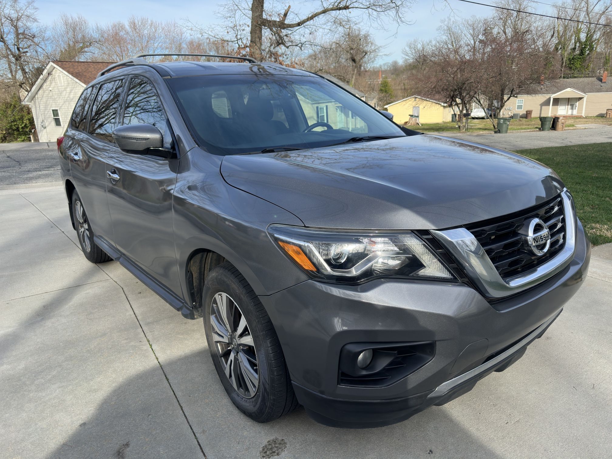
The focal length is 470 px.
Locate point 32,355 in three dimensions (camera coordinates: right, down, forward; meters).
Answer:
(-1.88, 0.87, 3.21)

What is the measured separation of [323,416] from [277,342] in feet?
1.20

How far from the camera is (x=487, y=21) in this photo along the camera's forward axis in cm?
3797

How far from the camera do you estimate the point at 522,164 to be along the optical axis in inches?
99.2

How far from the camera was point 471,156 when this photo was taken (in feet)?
8.28

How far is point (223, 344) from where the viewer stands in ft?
8.46

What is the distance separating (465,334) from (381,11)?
22341 mm

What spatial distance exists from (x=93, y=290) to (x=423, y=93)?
117 feet

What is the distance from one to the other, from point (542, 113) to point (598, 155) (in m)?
53.6

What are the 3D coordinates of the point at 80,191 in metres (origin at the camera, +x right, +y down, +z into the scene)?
(-2.16, -0.37, 4.46)

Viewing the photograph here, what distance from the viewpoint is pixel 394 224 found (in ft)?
5.92

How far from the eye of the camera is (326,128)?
10.5ft

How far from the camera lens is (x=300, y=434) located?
2.37 m

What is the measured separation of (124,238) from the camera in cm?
354

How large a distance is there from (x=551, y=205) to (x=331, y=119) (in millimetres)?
1545

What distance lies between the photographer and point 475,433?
2318 millimetres

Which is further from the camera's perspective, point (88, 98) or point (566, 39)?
point (566, 39)

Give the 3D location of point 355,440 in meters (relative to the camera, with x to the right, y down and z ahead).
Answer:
(0.25, 1.05, 2.31)

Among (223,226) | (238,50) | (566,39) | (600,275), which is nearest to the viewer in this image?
(223,226)

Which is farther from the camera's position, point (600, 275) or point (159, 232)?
point (600, 275)

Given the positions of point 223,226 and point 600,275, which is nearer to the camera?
point 223,226

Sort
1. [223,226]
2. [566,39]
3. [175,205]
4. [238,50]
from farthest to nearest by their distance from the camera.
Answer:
[566,39], [238,50], [175,205], [223,226]

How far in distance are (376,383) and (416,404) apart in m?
0.19
